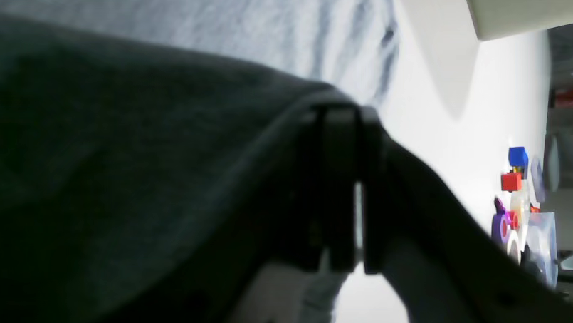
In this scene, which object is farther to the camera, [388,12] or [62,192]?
[388,12]

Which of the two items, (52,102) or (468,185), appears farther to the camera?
(468,185)

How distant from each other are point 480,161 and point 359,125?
57.7 cm

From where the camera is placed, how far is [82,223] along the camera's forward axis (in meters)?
0.151

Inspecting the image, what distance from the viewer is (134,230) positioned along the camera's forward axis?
15.6 cm

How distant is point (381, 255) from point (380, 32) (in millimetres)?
294

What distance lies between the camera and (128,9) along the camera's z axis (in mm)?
182

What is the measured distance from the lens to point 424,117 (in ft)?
1.366

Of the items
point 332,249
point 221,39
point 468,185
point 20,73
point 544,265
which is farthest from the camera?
point 544,265

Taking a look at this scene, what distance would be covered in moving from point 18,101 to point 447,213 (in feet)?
0.454

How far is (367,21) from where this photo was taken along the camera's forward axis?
1.080 ft

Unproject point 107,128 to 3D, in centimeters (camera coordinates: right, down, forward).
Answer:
(-6.3, -1.2, 15.4)

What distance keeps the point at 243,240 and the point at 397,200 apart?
0.106ft

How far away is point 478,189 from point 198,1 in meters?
0.521

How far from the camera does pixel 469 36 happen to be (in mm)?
569

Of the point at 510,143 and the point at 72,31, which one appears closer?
the point at 72,31

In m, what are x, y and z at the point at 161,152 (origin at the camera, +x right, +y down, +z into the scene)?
(-0.046, -0.003, 0.160)

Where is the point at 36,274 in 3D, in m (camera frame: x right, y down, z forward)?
(-0.081, 0.037, 0.144)

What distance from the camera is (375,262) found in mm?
97

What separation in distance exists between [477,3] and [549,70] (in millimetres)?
1142

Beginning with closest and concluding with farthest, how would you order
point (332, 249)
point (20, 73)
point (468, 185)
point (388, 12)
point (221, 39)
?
point (332, 249)
point (20, 73)
point (221, 39)
point (388, 12)
point (468, 185)

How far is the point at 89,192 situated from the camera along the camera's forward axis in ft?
0.500

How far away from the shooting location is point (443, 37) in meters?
0.477
